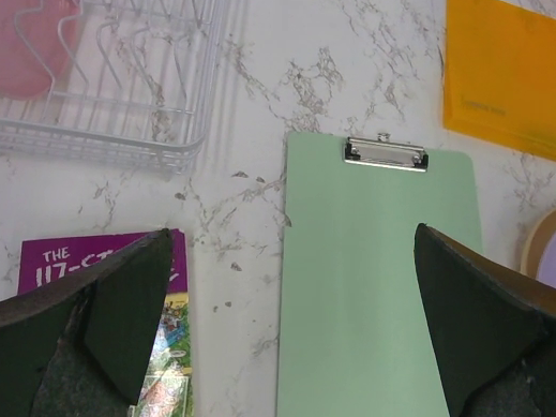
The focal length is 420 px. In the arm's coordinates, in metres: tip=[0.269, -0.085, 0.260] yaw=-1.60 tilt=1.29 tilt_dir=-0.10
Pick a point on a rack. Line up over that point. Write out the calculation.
Rack: at (132, 102)
Going straight down, the gripper lands at: (232, 314)
Error right in the image: about -0.112 m
Error up in the image: about 0.202 m
Image right, in the arm's axes = (cos(yaw), sin(yaw)) = (cos(-1.60), sin(-1.60)) = (-0.029, -1.000)
Image up, in the arm's axes = (-sin(yaw), cos(yaw)) = (1.000, -0.029)
Move = error right * image right + error up * image up = -0.112 * (-0.029, -1.000) + 0.202 * (1.000, -0.029) = (0.205, 0.106) m
Target = tip + move = (0.269, -0.085) + (0.205, 0.106) = (0.474, 0.021) m
Distance to move = sqrt(0.205^2 + 0.106^2) = 0.231 m
Lined up to begin with (within 0.02 m)? 0.231 >= 0.02, so no
